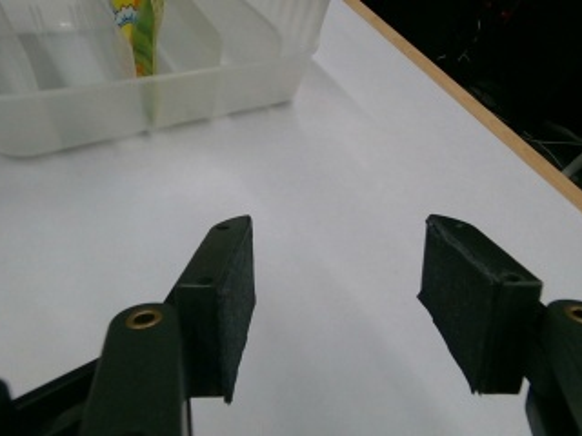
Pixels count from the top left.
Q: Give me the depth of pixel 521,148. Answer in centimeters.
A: 40.9 cm
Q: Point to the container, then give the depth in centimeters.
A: 131,100, 23.1 cm
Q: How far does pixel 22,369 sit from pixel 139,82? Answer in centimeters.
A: 15.1 cm
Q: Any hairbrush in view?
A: no
